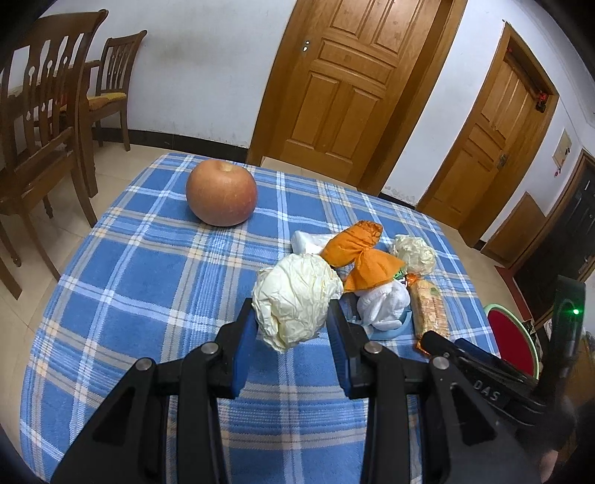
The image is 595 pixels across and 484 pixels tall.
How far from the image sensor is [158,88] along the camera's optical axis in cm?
106.8

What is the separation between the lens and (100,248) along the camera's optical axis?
0.539ft

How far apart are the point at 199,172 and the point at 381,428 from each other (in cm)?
22.3

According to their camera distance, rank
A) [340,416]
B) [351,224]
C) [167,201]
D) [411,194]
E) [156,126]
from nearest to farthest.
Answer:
[340,416] → [167,201] → [351,224] → [156,126] → [411,194]

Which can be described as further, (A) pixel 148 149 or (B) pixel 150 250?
(A) pixel 148 149

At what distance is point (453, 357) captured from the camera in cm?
12.7

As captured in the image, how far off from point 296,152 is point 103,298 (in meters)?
1.71

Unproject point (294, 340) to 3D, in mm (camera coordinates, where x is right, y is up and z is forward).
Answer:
(0, -47, 106)

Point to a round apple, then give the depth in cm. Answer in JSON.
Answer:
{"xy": [221, 194], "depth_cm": 19.9}

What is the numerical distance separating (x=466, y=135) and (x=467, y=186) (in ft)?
2.25

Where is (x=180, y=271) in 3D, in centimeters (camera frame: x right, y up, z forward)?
(-10.0, -2.2, 18.2)

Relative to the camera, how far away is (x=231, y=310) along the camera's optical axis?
173 millimetres

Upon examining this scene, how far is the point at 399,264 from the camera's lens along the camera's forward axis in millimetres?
185

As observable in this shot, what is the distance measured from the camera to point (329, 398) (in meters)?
0.14

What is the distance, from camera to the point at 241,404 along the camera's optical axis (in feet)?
0.41

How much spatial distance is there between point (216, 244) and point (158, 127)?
1.64m

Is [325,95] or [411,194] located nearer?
[325,95]

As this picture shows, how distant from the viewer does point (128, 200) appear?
219mm
